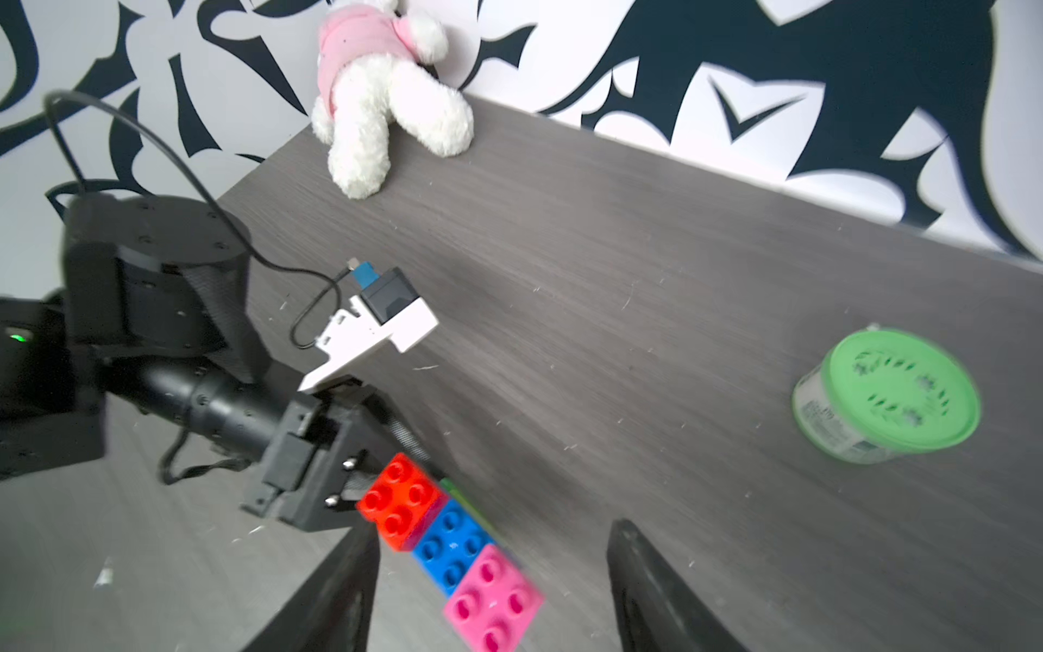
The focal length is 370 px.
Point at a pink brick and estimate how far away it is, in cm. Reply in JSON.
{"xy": [492, 599], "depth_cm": 15.4}
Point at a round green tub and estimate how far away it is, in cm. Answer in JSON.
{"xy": [892, 389], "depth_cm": 21.1}
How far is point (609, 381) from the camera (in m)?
0.295
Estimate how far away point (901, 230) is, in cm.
32.0
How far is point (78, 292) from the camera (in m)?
0.161
